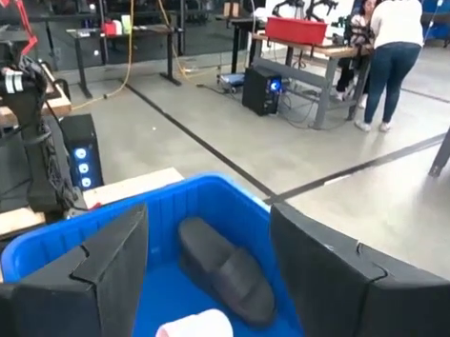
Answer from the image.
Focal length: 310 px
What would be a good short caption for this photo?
Gripper above a blue bin in a workshop
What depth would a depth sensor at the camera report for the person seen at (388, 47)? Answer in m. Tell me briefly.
From where the picture was taken, the person seen at (388, 47) is about 2.95 meters away.
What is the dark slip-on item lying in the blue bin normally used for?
Wearing on a foot
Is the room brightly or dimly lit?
Brightly lit
